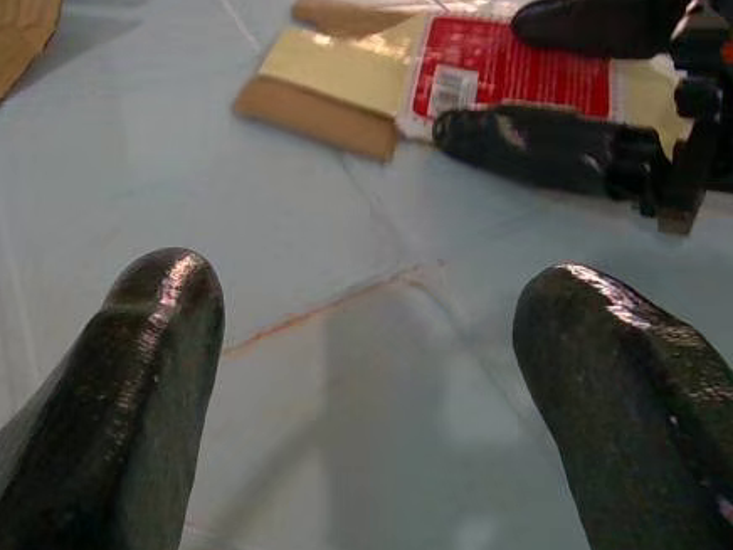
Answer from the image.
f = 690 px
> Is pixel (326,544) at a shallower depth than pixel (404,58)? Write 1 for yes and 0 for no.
1
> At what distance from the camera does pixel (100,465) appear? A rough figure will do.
about 6 cm
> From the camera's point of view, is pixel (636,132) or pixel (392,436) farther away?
pixel (636,132)
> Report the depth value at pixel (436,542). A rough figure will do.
about 14 cm
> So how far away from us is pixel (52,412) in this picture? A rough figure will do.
about 6 cm
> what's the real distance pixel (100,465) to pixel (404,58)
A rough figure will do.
about 23 cm
